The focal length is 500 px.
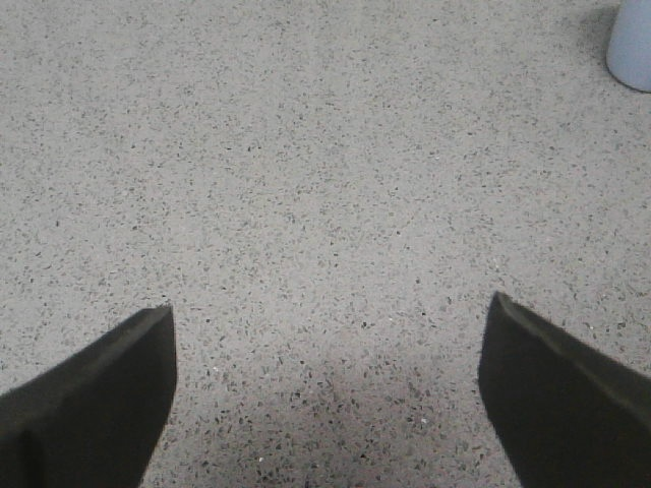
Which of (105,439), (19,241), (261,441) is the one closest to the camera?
(105,439)

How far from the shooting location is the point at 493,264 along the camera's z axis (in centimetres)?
29.1

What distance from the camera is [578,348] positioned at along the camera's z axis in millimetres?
89

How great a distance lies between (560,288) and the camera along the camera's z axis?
0.282 meters

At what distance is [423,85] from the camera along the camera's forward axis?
0.365 meters

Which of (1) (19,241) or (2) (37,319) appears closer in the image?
(2) (37,319)

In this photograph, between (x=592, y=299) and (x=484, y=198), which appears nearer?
(x=592, y=299)

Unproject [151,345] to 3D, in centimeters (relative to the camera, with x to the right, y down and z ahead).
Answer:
(-3.5, 2.5, 10.1)

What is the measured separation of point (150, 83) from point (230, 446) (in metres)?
0.261

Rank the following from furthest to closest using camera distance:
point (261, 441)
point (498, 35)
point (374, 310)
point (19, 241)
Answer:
point (498, 35)
point (19, 241)
point (374, 310)
point (261, 441)

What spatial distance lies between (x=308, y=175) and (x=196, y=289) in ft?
0.333

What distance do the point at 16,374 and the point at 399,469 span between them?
0.663ft

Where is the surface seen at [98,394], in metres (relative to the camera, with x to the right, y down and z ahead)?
(-0.037, 0.028, 0.081)

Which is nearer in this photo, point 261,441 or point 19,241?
point 261,441

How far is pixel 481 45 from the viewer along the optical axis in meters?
0.386

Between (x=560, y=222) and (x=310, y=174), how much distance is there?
0.157 meters

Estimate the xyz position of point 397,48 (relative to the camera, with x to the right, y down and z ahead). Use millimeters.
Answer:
(55, -134, 386)

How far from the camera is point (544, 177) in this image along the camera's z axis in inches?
12.64

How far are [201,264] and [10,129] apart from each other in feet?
0.596

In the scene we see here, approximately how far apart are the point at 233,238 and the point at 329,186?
0.227 feet

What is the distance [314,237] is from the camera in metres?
0.303

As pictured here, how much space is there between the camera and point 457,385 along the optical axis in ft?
0.842

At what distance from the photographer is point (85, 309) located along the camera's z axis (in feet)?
0.925
